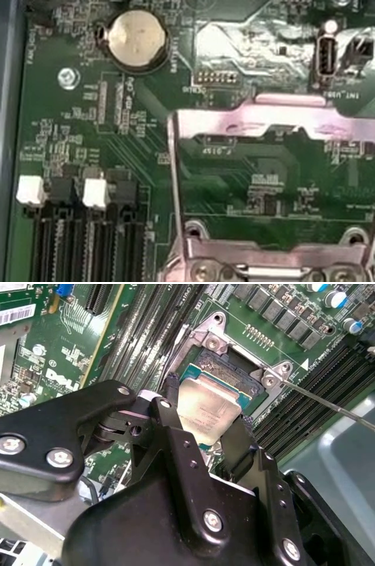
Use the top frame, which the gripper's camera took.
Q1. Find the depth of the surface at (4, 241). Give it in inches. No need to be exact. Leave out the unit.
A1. 7

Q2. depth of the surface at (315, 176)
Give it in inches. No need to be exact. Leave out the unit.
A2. 7

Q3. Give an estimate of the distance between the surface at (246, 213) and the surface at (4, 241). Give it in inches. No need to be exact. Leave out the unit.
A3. 3

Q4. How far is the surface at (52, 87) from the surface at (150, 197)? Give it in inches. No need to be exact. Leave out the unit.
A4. 2

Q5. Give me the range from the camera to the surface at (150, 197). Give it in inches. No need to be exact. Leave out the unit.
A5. 7

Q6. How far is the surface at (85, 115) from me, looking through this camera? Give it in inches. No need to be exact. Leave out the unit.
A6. 8

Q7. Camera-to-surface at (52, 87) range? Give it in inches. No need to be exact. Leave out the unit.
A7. 8

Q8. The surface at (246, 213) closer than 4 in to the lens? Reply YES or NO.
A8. NO

